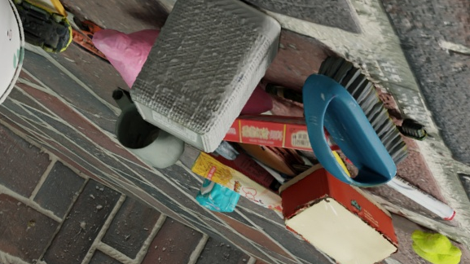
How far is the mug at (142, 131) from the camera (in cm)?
123.4
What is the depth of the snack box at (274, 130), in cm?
76.8
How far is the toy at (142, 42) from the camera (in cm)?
78.0
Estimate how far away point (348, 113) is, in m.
0.630
